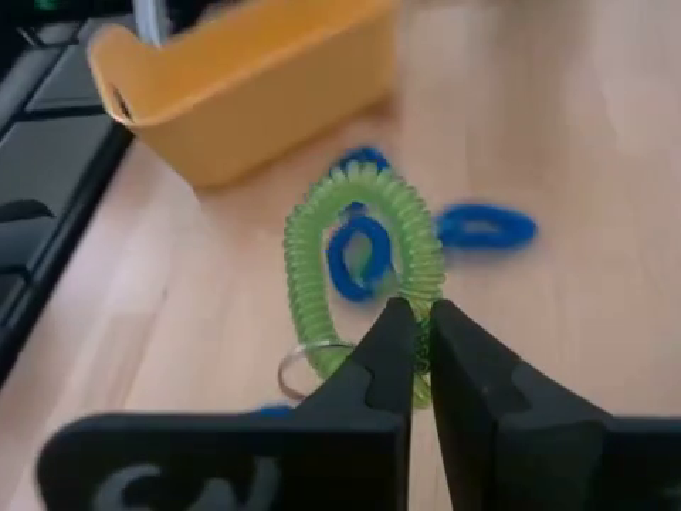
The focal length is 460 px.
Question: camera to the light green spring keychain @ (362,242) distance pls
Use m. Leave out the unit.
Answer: 0.282

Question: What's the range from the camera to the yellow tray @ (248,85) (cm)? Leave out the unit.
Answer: 28.4

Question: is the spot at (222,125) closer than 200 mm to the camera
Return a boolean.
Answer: false

